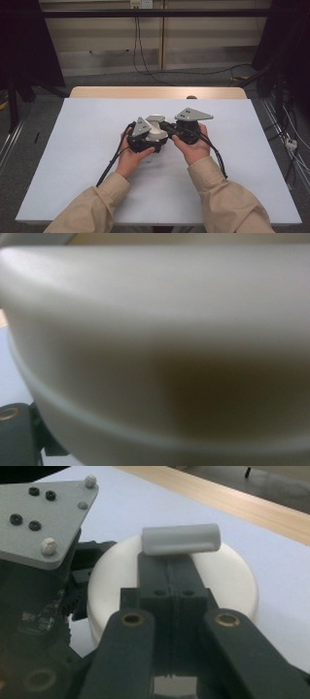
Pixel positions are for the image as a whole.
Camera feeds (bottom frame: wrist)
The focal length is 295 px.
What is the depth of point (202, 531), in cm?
9.7
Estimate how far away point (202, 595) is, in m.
0.082
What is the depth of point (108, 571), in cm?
13.5
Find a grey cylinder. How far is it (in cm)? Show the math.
Position in the image: (180, 538)
Opposite edges: (142, 542), (220, 537)
Span in the image = sqrt((220 - 142)^2 + (542 - 537)^2) = 78 px
True span: about 2.7 cm
Distance from the camera = focal length * true span / span in the image = 295 * 2.7 / 78 = 10.2 cm
